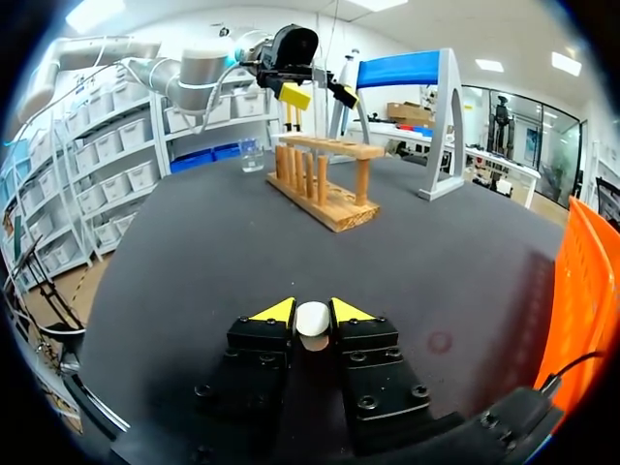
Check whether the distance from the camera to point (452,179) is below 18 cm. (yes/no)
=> No
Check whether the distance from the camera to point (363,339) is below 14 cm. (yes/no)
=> Yes
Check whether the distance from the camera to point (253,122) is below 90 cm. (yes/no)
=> No
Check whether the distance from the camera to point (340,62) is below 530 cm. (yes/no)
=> Yes
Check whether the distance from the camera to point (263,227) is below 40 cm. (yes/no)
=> Yes
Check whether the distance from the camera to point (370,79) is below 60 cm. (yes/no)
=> Yes
